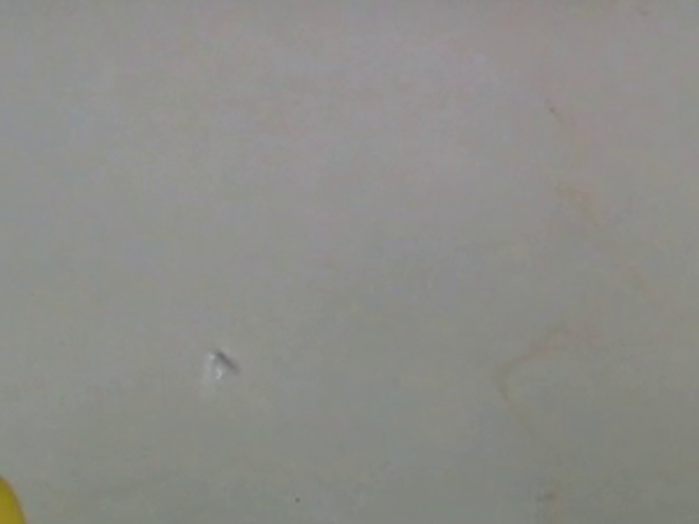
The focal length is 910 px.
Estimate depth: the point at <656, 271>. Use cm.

13.0

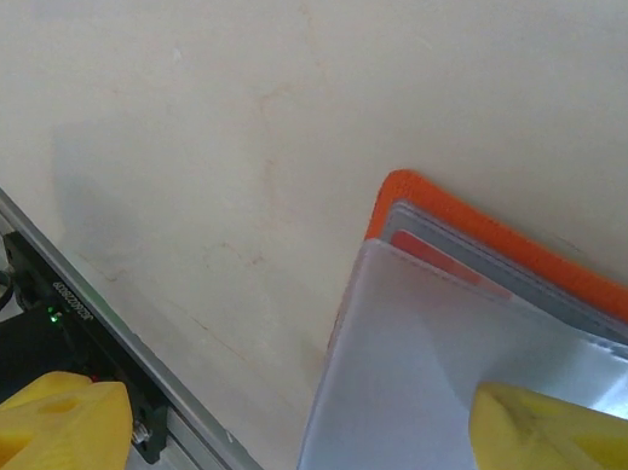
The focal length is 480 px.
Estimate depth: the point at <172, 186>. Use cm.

18.3

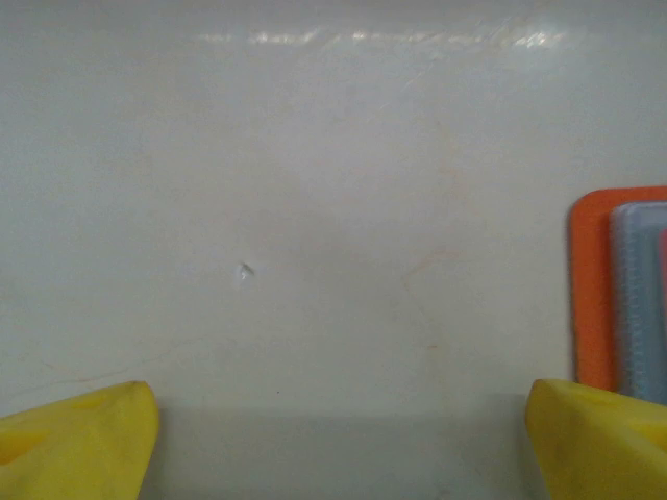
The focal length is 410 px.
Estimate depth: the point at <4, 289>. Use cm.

10.3

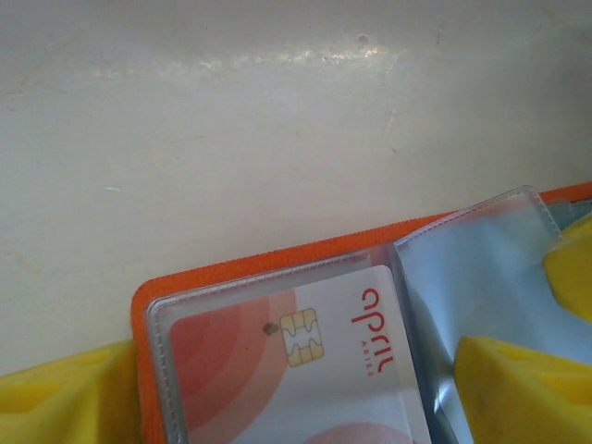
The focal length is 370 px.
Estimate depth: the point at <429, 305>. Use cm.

9.2

